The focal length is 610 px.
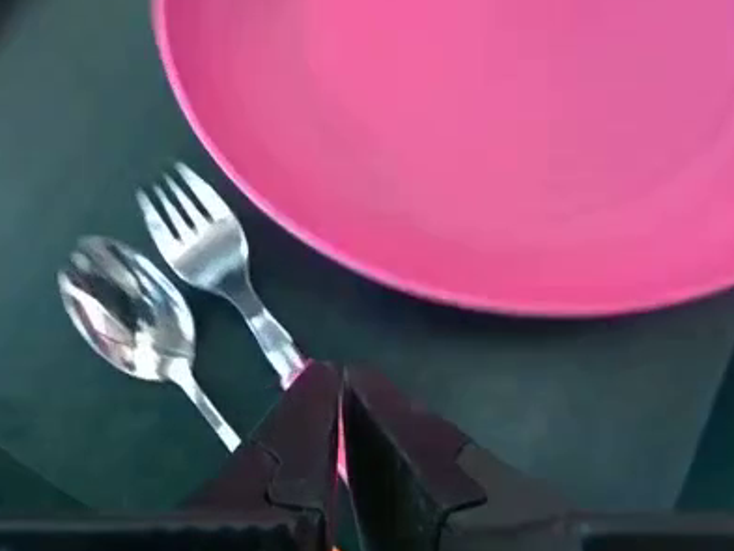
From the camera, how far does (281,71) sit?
0.761 ft

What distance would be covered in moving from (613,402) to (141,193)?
18.0cm

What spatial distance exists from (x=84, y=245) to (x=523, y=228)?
0.160 meters

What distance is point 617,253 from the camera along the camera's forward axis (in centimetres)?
20.6

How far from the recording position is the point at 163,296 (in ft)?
0.698

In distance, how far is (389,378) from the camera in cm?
20.6

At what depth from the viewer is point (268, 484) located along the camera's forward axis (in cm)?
6.1

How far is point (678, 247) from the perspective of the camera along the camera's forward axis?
0.203 metres

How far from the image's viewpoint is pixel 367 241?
19.8cm

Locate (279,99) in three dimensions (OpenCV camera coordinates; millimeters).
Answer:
(-34, -66, 227)

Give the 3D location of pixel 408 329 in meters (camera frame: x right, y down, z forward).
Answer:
(0.013, 0.019, 0.211)

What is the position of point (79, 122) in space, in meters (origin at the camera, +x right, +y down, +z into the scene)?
(-0.117, -0.063, 0.233)

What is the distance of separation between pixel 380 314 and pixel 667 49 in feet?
0.470

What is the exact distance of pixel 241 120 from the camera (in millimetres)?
212

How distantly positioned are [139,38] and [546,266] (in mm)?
185

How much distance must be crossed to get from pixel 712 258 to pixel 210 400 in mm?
163

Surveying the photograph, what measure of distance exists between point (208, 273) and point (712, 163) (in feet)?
0.576

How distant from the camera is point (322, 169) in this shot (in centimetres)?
21.9
